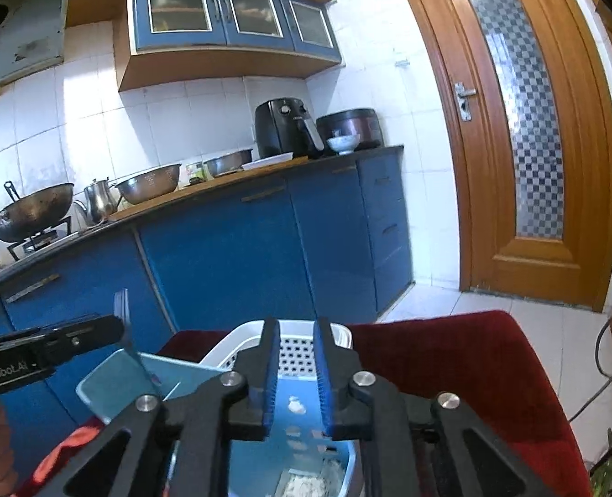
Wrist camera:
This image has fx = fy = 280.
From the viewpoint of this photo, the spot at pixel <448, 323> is 34 cm away.
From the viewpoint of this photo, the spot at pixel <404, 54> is 108 cm away.
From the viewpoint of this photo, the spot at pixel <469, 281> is 130 cm away.
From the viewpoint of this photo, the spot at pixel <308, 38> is 112 cm away.
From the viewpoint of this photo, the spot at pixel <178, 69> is 89 cm away.
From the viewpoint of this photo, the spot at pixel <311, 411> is 14 cm away.
